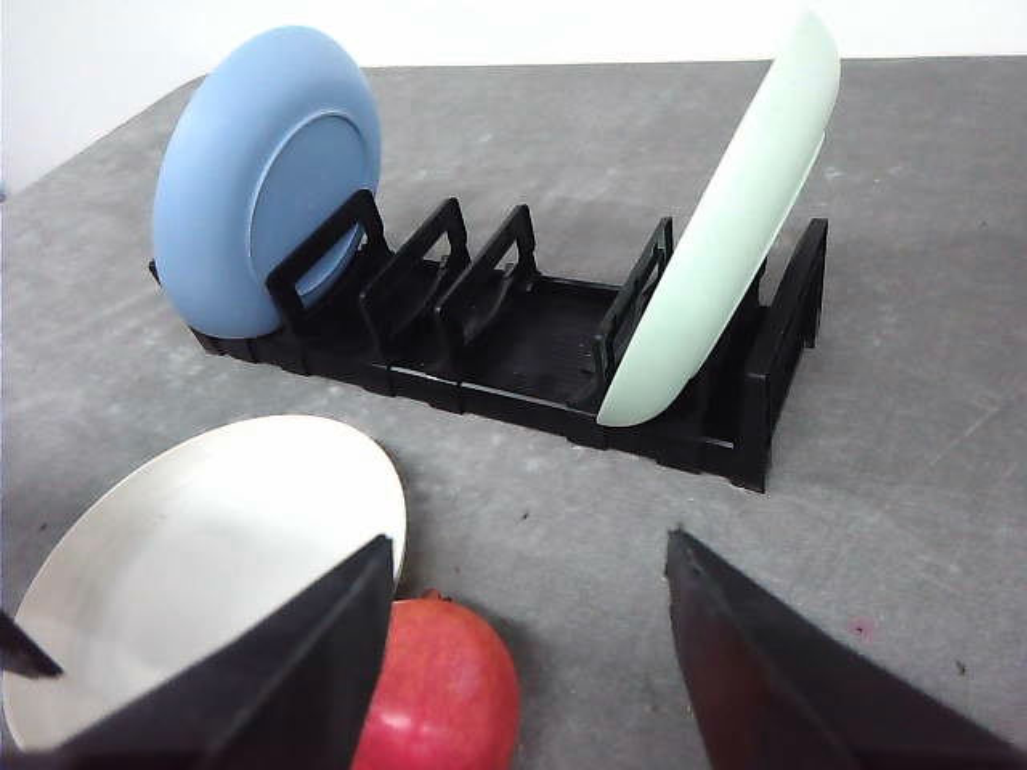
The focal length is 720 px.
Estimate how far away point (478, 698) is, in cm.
25.1
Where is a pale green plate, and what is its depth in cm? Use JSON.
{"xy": [730, 217], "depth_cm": 24.4}
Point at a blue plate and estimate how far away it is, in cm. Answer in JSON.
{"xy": [265, 169], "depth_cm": 39.4}
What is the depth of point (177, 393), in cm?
50.3
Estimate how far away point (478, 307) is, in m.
0.460
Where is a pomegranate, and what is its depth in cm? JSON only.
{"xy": [437, 688], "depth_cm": 24.5}
